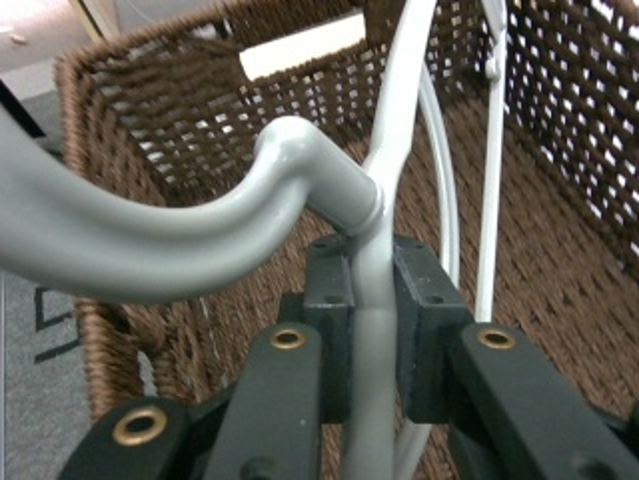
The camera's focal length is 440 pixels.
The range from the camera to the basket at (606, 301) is 24.3 cm.
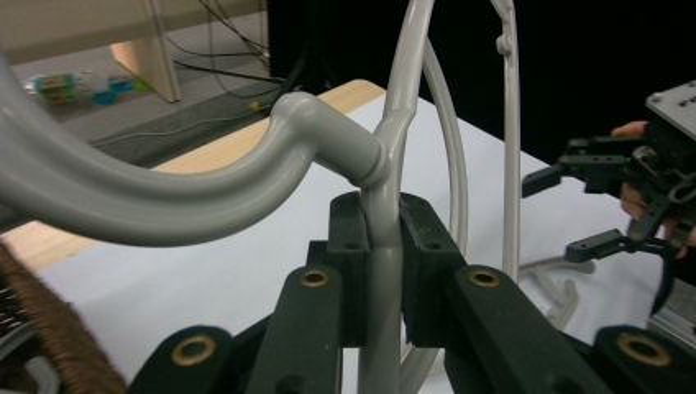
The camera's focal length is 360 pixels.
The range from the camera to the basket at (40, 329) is 20.9 cm.
